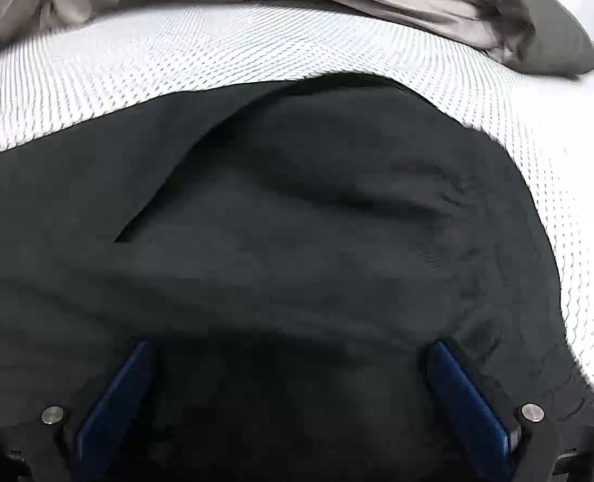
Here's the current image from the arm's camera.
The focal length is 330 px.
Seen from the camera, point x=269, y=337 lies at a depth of 12.0 cm.
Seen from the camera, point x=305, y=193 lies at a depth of 15.5 cm.
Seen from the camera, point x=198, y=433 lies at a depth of 9.7 cm.
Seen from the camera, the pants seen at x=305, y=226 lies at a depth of 14.9 cm.
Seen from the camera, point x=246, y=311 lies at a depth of 12.5 cm.
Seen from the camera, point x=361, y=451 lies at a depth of 9.6 cm.
